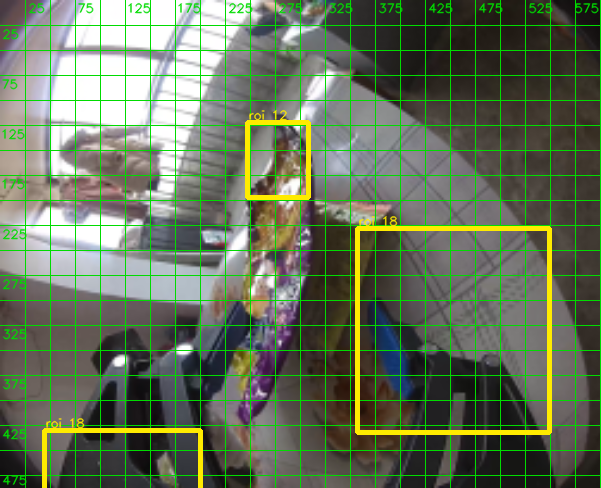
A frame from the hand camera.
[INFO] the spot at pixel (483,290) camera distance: 9 cm
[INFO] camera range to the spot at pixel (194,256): 137 cm
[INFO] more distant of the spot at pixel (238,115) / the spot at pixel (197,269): the spot at pixel (238,115)
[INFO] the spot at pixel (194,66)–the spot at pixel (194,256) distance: 154 cm
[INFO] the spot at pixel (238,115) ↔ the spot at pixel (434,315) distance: 217 cm
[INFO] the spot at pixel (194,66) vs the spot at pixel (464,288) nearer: the spot at pixel (464,288)
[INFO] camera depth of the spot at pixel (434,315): 11 cm
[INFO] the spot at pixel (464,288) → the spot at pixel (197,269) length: 149 cm
